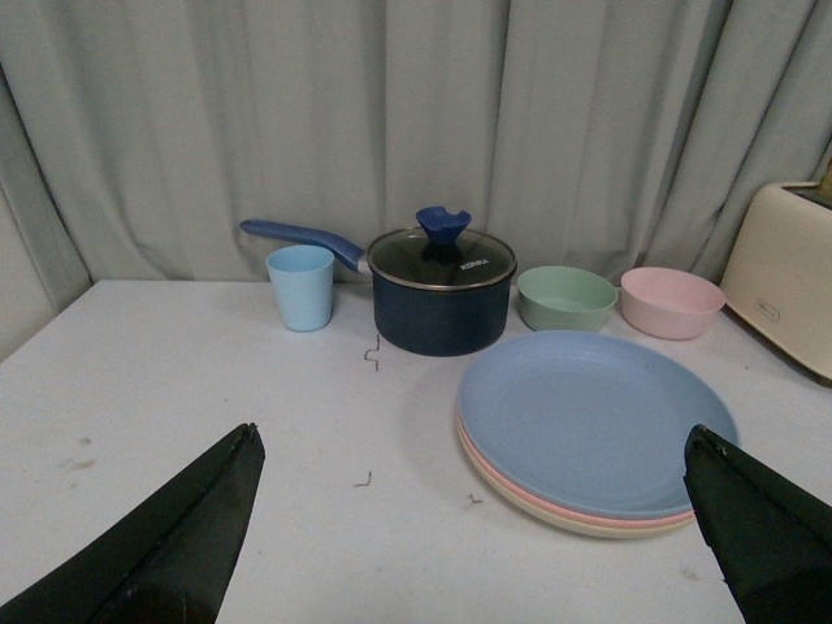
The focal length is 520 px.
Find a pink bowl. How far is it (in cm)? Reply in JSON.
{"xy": [659, 289], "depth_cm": 67.9}
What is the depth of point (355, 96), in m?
0.56
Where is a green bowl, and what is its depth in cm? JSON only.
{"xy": [562, 298], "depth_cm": 67.8}
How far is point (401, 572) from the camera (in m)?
0.35
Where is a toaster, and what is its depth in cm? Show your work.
Position in the image: (775, 285)
Endpoints: (776, 185), (776, 345)
Size in the image = 345 − 185 = 160 px
Actual size ≈ 18.8 cm
Depth = focal length × actual size ÷ size in the image = 520 × 18.8 ÷ 160 = 61.1 cm
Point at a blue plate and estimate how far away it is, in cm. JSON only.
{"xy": [585, 416], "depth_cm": 47.4}
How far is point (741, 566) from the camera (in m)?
0.08
